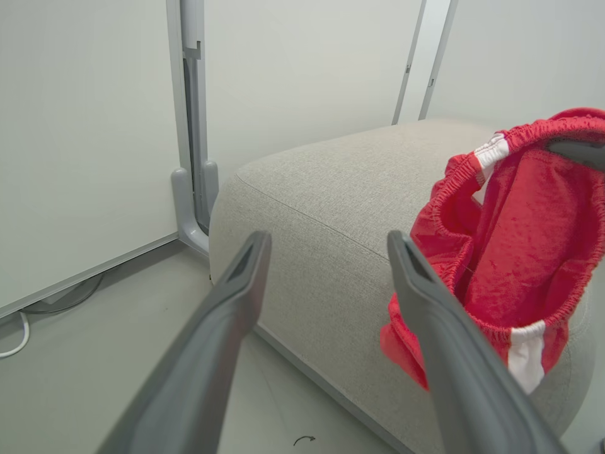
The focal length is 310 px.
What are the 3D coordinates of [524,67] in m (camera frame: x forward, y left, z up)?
(1.047, -0.843, 0.613)

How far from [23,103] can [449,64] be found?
139.3cm

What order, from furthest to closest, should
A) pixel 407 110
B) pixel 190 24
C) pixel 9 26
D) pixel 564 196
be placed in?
pixel 407 110 → pixel 190 24 → pixel 9 26 → pixel 564 196

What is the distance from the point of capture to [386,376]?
358mm

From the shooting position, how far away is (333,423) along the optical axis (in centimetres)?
50.6

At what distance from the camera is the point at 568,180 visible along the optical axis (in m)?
0.175

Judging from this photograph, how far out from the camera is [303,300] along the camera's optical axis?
1.374ft

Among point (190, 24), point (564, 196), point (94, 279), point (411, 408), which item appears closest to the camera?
point (564, 196)

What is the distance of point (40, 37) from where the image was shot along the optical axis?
0.457 m

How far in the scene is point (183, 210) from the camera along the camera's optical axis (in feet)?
2.565

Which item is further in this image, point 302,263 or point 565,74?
point 565,74

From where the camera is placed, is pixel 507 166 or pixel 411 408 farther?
pixel 411 408

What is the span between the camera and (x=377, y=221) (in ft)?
1.242

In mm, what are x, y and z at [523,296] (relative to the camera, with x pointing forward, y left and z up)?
(189, -147, -47)

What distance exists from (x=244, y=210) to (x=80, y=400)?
0.411 m

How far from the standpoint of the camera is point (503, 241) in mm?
193

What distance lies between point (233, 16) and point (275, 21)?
12.8 centimetres

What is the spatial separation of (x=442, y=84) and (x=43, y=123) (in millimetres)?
1376

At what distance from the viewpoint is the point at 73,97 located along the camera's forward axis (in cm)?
52.3

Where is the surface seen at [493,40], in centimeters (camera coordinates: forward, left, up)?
(108.6, -74.6, 73.3)

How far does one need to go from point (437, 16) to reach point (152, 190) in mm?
1273

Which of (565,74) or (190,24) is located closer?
(190,24)

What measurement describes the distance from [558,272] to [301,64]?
0.873m
